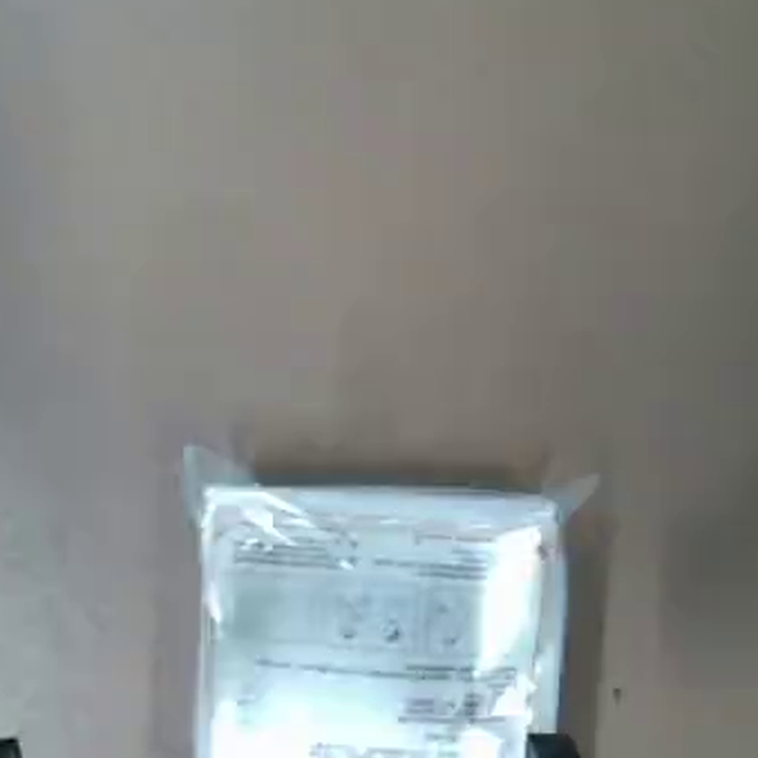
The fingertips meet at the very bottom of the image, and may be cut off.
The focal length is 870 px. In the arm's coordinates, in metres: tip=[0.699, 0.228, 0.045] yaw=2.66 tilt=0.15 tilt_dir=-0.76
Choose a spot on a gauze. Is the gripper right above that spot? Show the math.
Gauze: pixel (372, 665)
Where the gripper would land: (305, 694)
Error right in the image ≈ 0.013 m
Error up in the image ≈ 0.007 m
Image right, in the arm's axes = (cos(yaw), sin(yaw)) = (cos(2.66), sin(2.66)) = (-0.886, 0.463)
Image up, in the arm's axes = (-sin(yaw), cos(yaw)) = (-0.463, -0.886)
Move = error right × image right + error up × image up = 0.013 × (-0.886, 0.463) + 0.007 × (-0.463, -0.886) = (-0.015, 0.000) m
Goal = tip + move = (0.699, 0.228) + (-0.015, 0.000) = (0.684, 0.228) m
Length of the move = √((-0.015)² + 0.000²) = 0.015 m
Lined up (within 0.02 m)? 0.015 < 0.02, so yes
